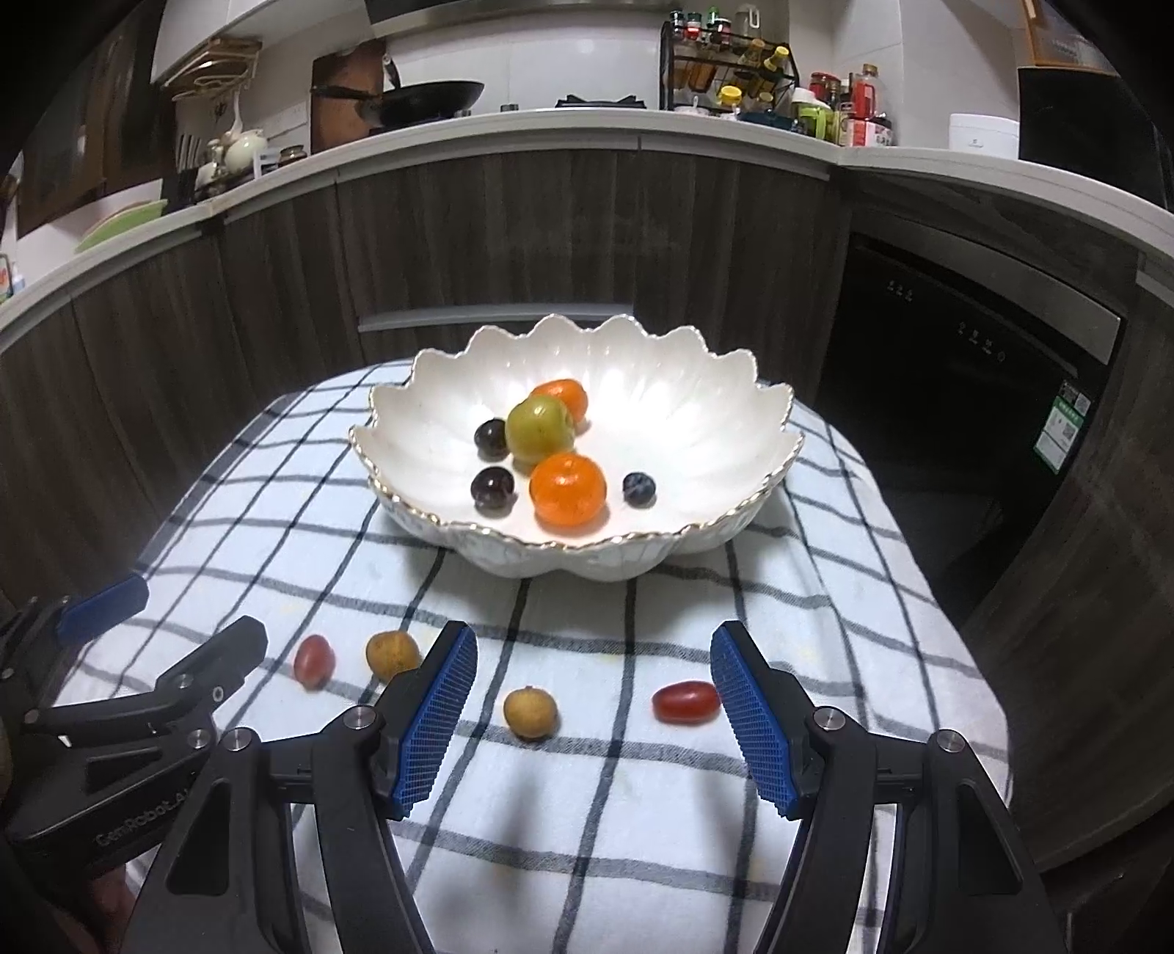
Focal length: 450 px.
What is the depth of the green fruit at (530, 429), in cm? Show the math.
True size ≈ 4.5 cm
Endpoints: (506, 440), (570, 414)
Apparent size = √((570 − 506)² + (440 − 414)²) = 69 px
Depth = focal length × true size / apparent size = 450 × 4.5 / 69 = 29.3 cm
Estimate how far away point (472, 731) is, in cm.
17.8
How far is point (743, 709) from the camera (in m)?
0.09
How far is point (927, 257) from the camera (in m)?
0.43
